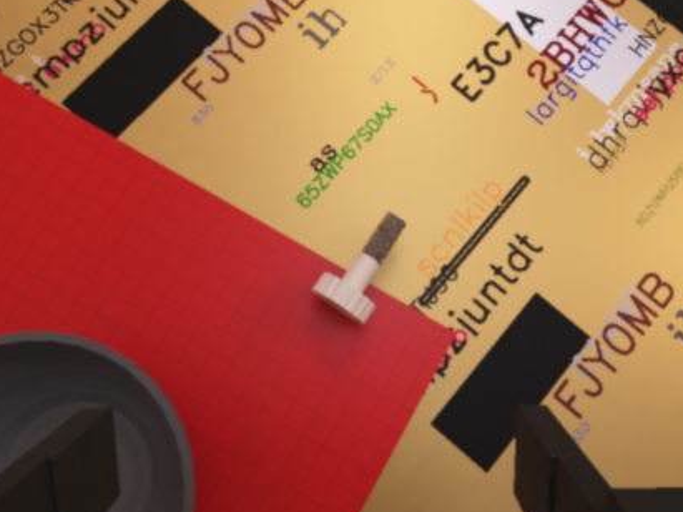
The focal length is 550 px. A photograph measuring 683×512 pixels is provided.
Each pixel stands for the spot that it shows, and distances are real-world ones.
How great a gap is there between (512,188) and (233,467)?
0.534 feet

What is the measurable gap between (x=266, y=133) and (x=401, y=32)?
0.254ft

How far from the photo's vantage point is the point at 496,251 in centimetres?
23.3

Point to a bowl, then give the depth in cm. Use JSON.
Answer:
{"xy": [32, 399], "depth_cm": 21.1}

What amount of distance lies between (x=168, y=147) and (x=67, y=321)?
8.3 cm

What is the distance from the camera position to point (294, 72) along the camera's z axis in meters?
0.249

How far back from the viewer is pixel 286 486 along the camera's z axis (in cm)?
21.2

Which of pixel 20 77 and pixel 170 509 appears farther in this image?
pixel 20 77

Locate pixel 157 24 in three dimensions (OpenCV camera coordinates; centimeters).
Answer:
(-8.2, -10.3, 25.3)

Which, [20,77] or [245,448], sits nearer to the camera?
[245,448]

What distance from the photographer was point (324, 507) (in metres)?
0.211

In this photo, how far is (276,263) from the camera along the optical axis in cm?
22.9

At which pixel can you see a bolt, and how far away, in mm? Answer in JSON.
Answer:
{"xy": [361, 271], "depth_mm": 212}

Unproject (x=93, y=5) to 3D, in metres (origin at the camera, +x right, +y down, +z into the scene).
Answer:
(-0.110, -0.112, 0.255)

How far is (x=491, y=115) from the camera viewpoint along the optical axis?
245 millimetres

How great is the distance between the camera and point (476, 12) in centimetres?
25.5

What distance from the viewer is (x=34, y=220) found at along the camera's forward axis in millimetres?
233

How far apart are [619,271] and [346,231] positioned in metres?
0.117
